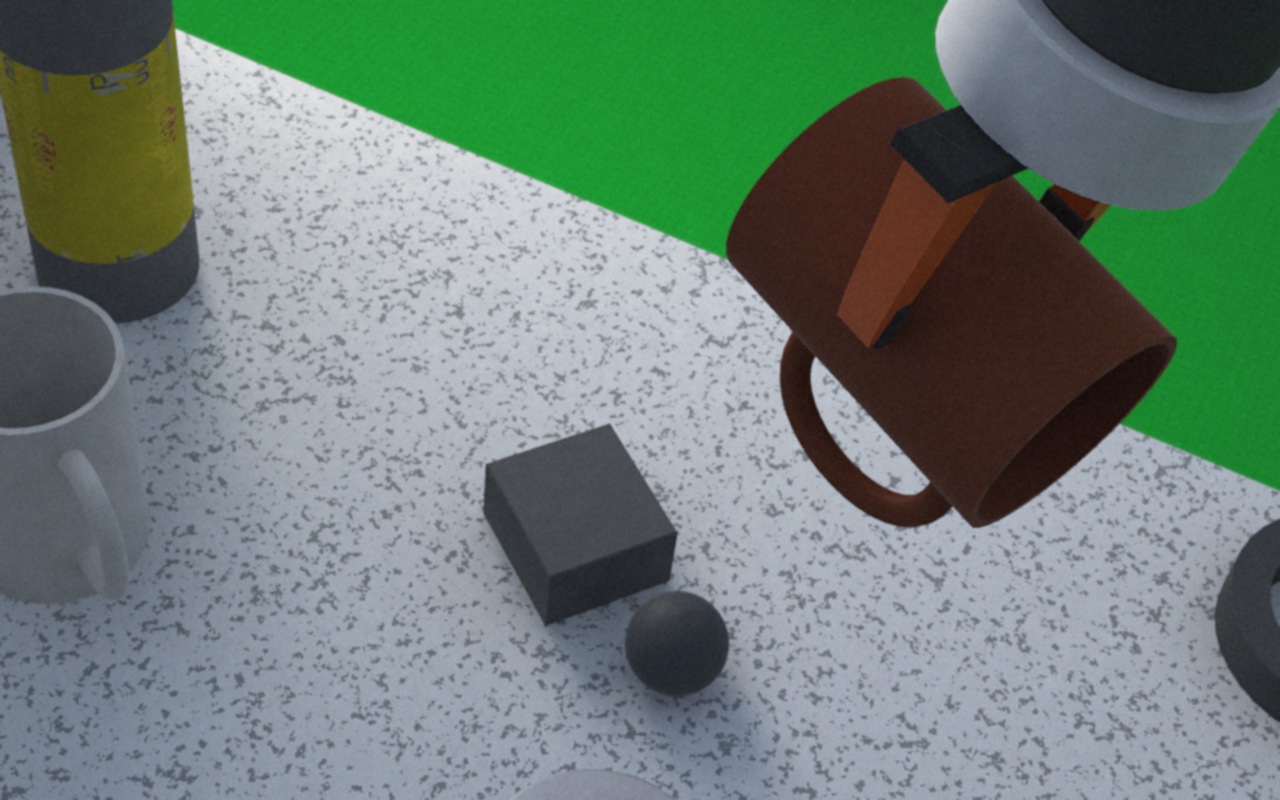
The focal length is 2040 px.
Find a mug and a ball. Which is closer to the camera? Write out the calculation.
Mug: pixel (960, 333), depth ≈ 54.3 cm
Ball: pixel (677, 643), depth ≈ 81.0 cm
Compare the depths: 54.3 < 81.0
Closer: mug
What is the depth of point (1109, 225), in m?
1.967
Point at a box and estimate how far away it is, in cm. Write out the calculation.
Pixel: (578, 523)
Endpoints: (551, 442), (609, 602)
Span in pixels = √((609 − 551)² + (602 − 442)²) = 170 px
Real span ≈ 7.3 cm
Distance from the camera = focal length × real span ÷ span in pixels = 2040 × 7.3 ÷ 170 = 87.6 cm
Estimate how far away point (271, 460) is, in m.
0.901
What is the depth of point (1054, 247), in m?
0.554
